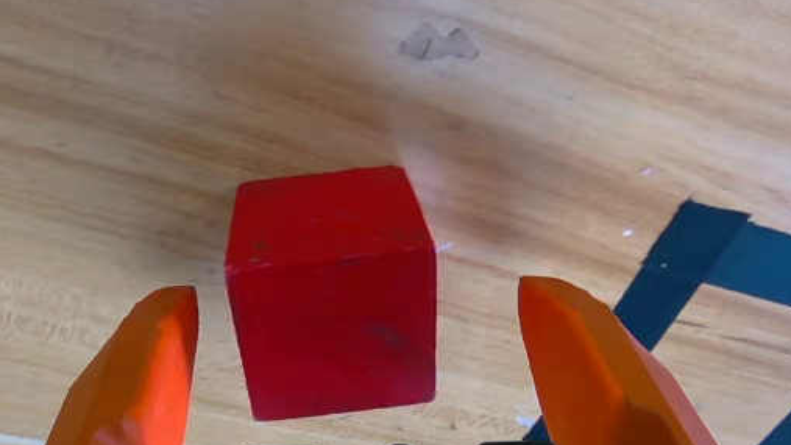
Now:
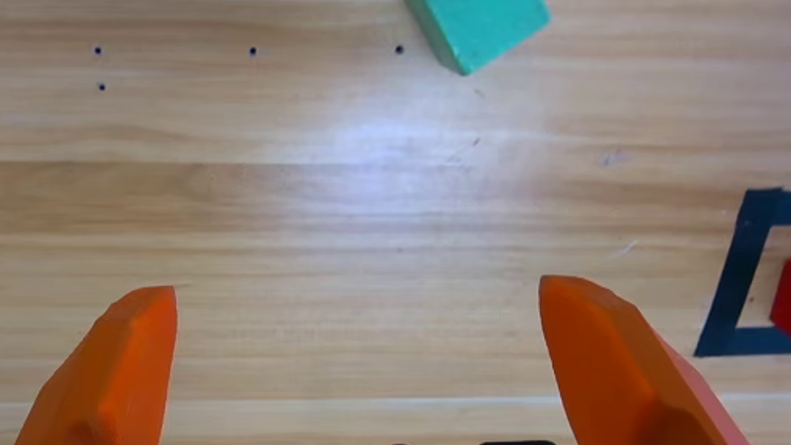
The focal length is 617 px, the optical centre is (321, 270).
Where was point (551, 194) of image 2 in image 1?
[288, 90]
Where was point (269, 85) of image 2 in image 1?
out of view
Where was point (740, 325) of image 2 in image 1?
hidden
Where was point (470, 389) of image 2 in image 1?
hidden
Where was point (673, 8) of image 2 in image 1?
out of view
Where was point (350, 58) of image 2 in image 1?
out of view
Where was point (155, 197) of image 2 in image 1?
out of view
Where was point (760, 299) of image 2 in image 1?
hidden
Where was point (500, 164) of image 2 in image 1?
out of view
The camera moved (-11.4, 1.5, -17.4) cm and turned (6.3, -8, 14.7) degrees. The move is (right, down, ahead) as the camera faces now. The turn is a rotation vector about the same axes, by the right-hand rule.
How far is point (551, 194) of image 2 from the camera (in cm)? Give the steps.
Same point in image 1: (288, 90)
Lens distortion: small
Corrected for the turn = (288, 90) rotated by (-6.3, 8, -14.7) degrees = (338, 164)
Shift in x = 338 − 551 = -213 px
Pixels from centre = 338 − 321 = 17 px
Depth = (focal length × move right − pixels from centre × move ahead) ÷ shift = (617 × (-11.4) − 17 × (-17.4)) ÷ (-213) = (-7033.8 − (-295.8)) ÷ (-213) = -6738 ÷ (-213) = 31.6 cm
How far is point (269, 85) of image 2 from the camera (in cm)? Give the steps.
Same point in image 1: out of view, so can't triangulate
Depth by eye ≈ 28.5 cm
